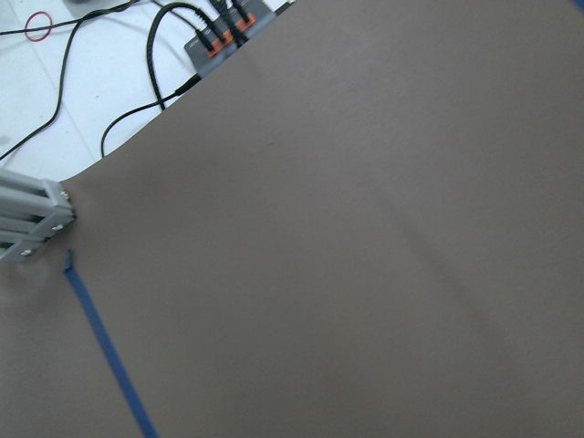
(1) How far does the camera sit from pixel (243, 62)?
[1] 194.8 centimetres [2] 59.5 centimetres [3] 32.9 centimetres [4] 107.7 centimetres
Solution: [3] 32.9 centimetres
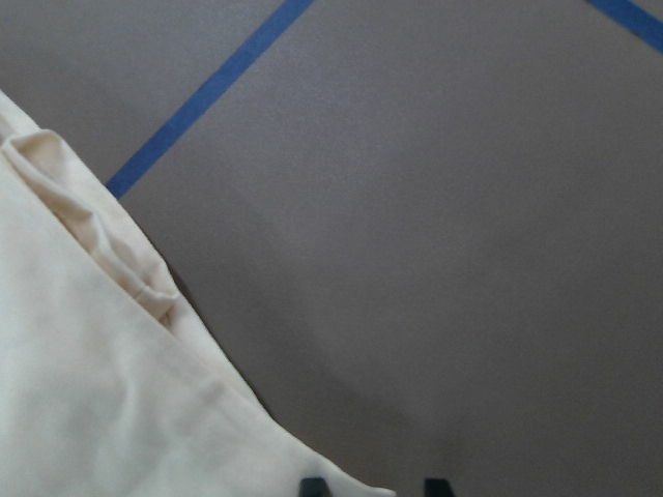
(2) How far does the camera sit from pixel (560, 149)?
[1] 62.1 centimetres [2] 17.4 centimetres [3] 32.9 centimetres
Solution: [2] 17.4 centimetres
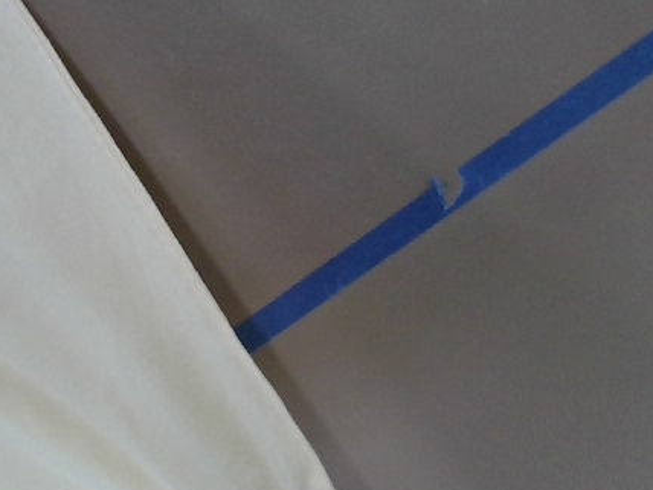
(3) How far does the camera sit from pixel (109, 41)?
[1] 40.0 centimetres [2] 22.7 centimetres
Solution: [2] 22.7 centimetres
